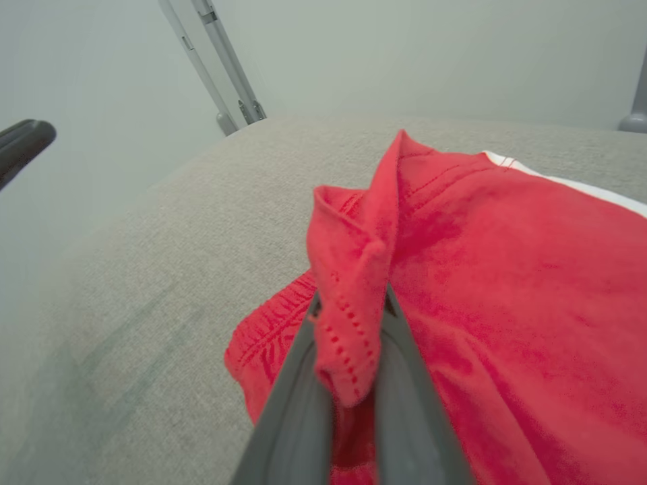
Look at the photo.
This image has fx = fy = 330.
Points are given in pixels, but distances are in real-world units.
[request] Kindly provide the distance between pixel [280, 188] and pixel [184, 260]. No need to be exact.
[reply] 11 centimetres
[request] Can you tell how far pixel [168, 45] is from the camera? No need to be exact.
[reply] 90 centimetres
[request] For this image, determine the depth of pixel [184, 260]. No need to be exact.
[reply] 29 centimetres
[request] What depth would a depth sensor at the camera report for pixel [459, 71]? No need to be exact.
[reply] 57 centimetres
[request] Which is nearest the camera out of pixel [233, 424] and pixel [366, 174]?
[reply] pixel [233, 424]
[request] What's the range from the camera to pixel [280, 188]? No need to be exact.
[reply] 32 centimetres
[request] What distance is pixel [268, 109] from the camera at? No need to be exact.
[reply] 108 centimetres
